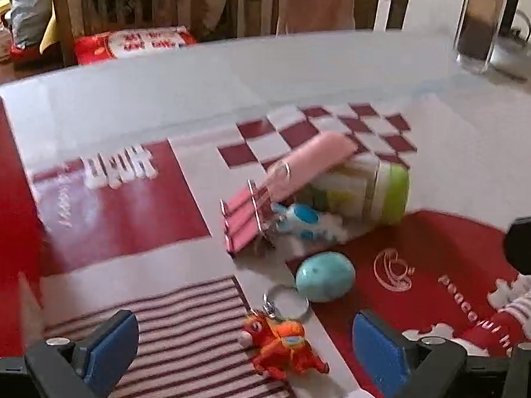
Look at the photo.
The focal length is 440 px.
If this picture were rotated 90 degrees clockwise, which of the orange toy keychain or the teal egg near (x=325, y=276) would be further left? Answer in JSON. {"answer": "the orange toy keychain"}
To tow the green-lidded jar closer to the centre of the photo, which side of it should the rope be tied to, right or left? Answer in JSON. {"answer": "left"}
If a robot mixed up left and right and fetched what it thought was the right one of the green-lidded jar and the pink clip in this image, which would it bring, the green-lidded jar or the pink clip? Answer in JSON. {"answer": "the pink clip"}
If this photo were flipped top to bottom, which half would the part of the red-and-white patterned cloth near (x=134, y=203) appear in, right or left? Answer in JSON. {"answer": "left"}
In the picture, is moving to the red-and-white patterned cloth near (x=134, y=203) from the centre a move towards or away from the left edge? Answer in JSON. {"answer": "towards"}
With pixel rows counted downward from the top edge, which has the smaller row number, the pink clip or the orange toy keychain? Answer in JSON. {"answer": "the pink clip"}
